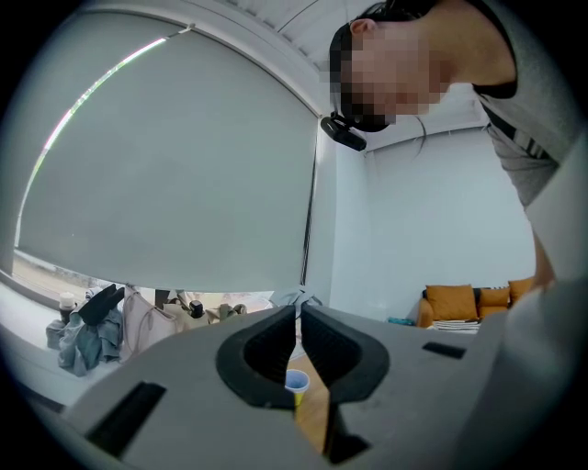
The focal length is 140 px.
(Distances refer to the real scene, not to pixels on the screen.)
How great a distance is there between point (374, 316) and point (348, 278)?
0.920m

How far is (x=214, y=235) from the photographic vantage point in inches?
25.30

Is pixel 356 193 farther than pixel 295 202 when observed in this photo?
Yes

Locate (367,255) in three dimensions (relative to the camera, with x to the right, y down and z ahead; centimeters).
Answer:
(89.8, 25.3, 155.4)

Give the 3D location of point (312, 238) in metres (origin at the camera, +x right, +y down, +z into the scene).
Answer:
(0.154, 0.027, 1.125)

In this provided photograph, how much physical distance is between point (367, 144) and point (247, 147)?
208.8 centimetres

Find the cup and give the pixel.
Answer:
[296, 383]

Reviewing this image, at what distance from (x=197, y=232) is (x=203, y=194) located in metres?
0.195

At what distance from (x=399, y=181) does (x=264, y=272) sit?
6.880 feet

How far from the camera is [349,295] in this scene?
3.717 feet

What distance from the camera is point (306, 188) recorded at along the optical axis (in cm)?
117.8

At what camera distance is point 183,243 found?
0.534m

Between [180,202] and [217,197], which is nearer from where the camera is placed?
[180,202]

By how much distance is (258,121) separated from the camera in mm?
836

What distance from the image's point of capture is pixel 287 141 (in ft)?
3.396

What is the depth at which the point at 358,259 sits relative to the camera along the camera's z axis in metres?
1.321

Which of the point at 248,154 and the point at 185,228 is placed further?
the point at 248,154

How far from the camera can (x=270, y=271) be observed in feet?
2.878
